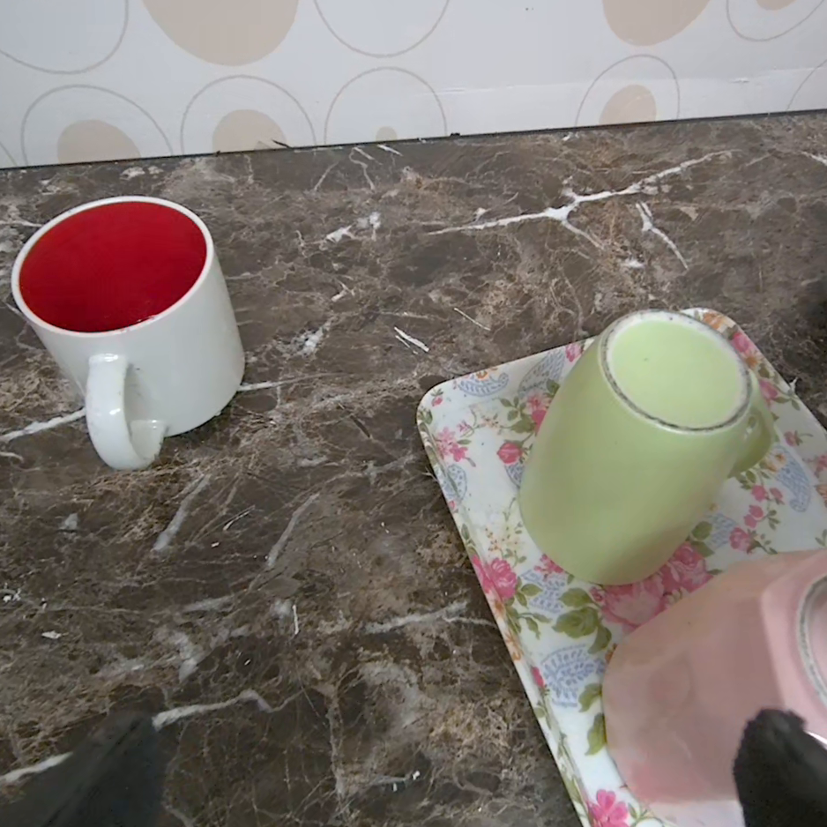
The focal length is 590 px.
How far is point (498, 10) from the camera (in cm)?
45.5
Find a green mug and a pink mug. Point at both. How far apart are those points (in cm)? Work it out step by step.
Green mug: at (633, 451), depth ≈ 21.5 cm
Pink mug: at (704, 690), depth ≈ 18.4 cm
Gap across the image ≈ 6.9 cm
Depth gap = 21.5 − 18.4 = 3.1 cm
Straight-line distance = √(gap across the image² + depth gap²) = √(6.9² + 3.1²) = 7.6 cm
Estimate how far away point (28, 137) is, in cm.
43.8
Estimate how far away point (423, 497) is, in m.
0.305
